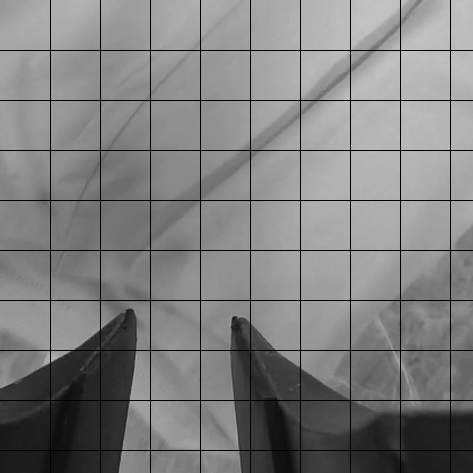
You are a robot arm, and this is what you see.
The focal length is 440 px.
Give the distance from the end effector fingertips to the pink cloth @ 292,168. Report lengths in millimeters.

103 millimetres.

